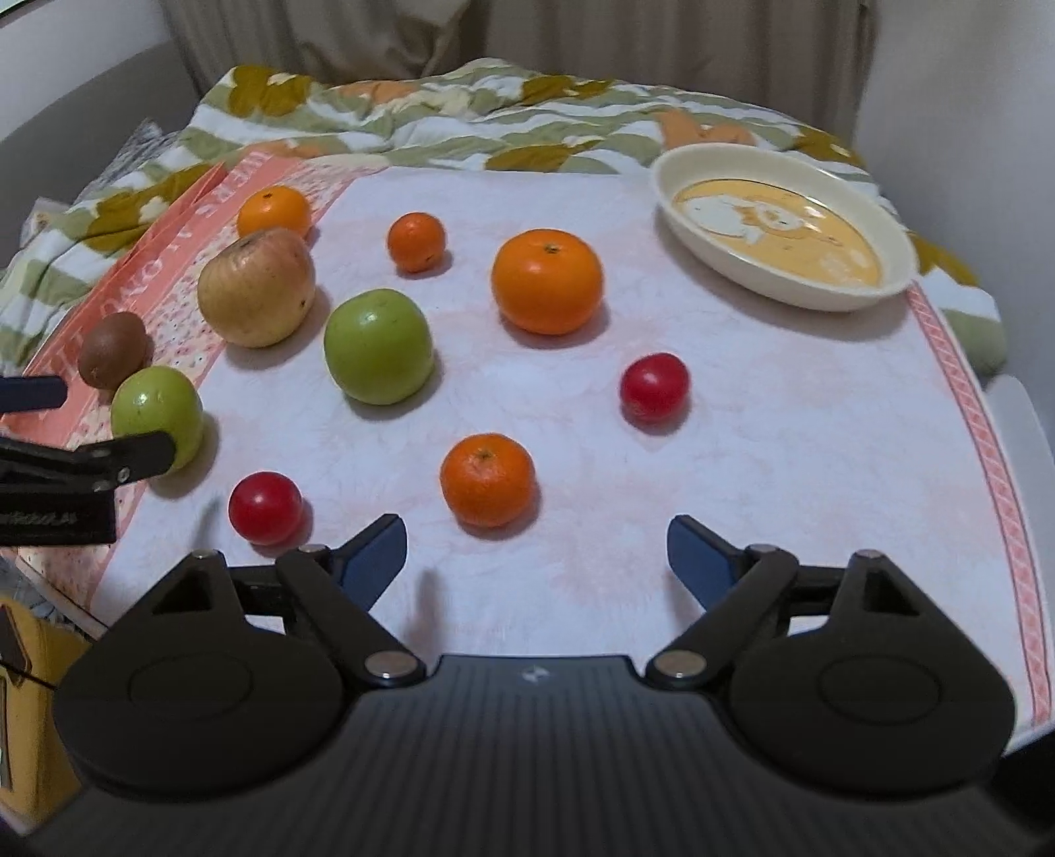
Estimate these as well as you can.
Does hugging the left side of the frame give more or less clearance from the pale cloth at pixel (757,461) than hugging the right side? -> more
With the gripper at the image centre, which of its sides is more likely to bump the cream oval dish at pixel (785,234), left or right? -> right
